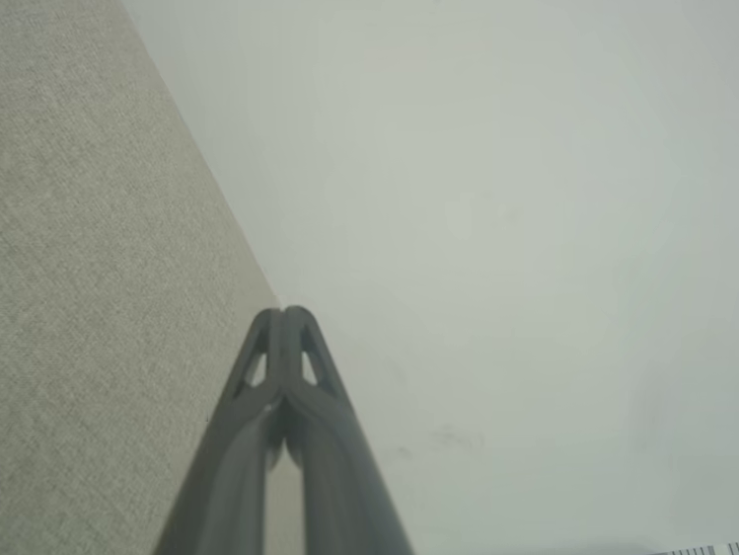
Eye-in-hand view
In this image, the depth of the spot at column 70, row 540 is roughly 16.6 cm.
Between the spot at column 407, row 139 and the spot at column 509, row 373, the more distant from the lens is the spot at column 509, row 373.
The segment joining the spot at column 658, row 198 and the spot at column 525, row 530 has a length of 70.3 cm.
